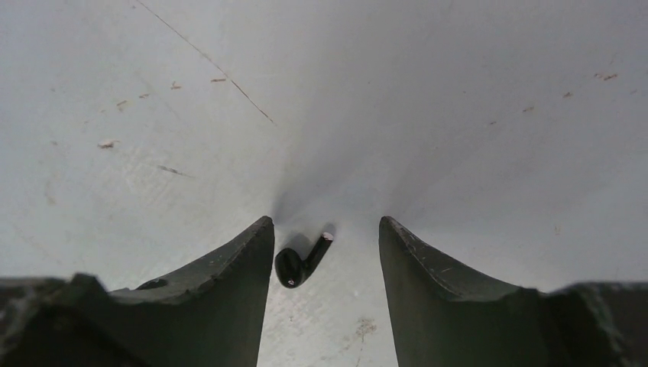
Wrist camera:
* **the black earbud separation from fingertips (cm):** 2.6
